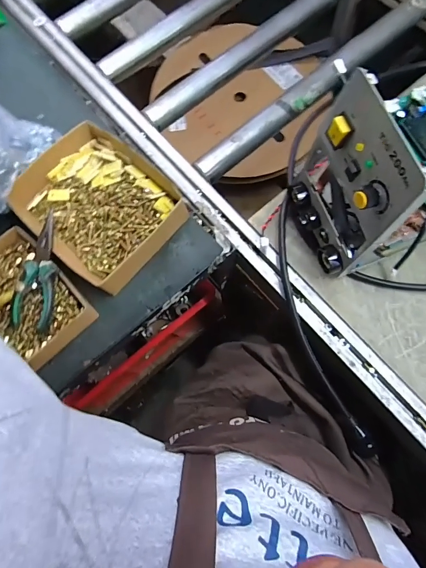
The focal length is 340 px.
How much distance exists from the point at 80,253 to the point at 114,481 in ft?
1.112

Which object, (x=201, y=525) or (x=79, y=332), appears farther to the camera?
(x=79, y=332)

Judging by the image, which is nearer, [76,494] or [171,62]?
[76,494]

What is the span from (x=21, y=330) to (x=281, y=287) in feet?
1.188

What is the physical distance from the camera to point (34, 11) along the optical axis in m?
0.692

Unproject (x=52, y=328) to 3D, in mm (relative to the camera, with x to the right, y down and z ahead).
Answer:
(-211, 57, 465)

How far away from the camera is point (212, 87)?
0.642 metres

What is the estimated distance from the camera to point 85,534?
0.625 ft

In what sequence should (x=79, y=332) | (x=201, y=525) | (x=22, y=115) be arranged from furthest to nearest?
(x=22, y=115)
(x=79, y=332)
(x=201, y=525)

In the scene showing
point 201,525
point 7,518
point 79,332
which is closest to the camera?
point 7,518

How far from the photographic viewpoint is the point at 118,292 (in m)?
0.493

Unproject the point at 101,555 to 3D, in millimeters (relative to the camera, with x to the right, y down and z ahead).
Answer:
(-58, 141, 187)

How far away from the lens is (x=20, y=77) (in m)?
0.619

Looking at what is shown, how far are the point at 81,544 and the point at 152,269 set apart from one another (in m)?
0.356

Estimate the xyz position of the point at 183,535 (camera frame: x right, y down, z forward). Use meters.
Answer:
(-0.018, 0.157, 0.223)

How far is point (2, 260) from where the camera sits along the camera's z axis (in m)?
0.504

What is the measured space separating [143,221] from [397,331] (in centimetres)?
39.2

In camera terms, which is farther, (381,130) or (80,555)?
(381,130)

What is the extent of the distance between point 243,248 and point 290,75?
0.594 m

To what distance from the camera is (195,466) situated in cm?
29.0

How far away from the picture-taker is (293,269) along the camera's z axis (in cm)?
51.1

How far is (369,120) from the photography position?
310 millimetres

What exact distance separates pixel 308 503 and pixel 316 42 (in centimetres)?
97.7
